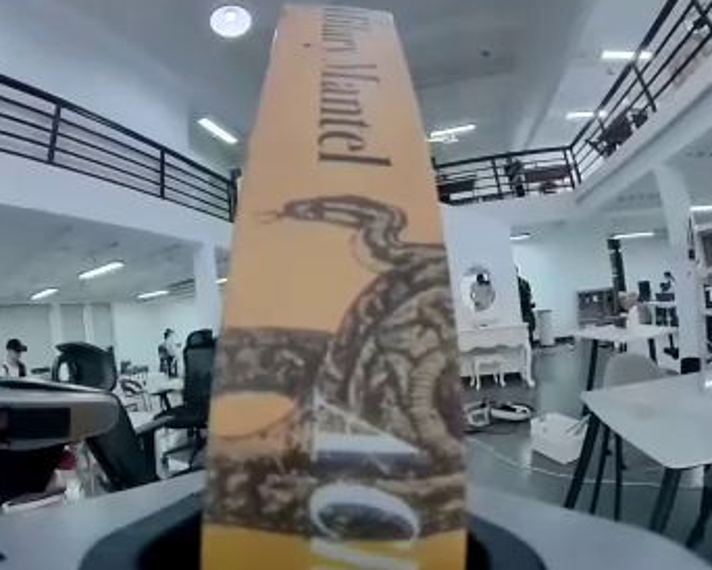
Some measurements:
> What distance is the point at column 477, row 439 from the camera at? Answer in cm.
227.4
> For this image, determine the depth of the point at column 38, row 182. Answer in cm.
189.1
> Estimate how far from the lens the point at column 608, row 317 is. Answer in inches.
223.1
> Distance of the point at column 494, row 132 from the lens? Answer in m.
8.054
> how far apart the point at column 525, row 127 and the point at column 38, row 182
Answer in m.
9.223
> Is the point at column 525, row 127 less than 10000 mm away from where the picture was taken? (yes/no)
yes
